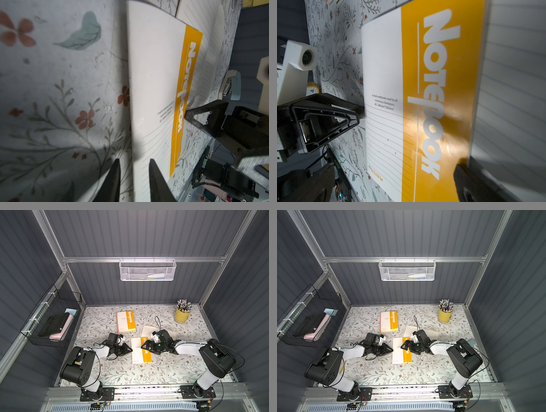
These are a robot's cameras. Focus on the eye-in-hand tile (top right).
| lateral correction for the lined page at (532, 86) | Right |
